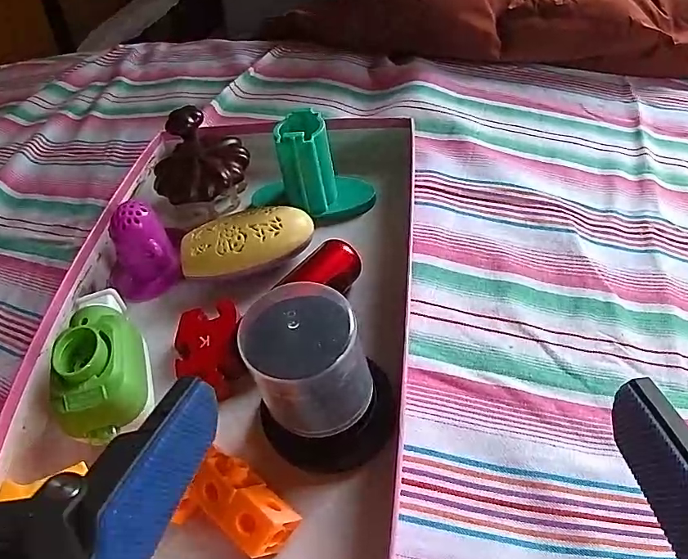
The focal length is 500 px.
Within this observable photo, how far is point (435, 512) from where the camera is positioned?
7.15 inches

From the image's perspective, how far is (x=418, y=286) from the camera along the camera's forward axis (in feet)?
0.844

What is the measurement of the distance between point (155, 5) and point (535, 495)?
938 mm

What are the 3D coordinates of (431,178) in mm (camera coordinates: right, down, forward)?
(55, -64, 311)

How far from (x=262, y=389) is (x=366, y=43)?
1.214 ft

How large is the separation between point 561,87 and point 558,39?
0.046 meters

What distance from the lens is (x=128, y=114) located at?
1.433 feet

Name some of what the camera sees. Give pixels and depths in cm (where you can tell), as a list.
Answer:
- orange block [246,507]: 16.9 cm
- green round gadget [99,376]: 20.2 cm
- grey-and-black canister [312,371]: 16.0 cm
- shallow pink-rimmed white tray [402,318]

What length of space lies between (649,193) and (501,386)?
7.24 inches

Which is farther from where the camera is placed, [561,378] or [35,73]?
[35,73]

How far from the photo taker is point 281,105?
39.4 centimetres

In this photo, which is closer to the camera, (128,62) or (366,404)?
(366,404)

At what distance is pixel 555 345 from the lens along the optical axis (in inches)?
8.94

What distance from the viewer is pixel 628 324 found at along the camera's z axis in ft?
0.753

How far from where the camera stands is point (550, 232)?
27.4cm

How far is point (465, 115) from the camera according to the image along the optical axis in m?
0.354

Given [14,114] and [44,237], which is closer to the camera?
[44,237]

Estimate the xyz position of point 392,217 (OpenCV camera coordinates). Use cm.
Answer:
(2.8, -3.6, 28.8)
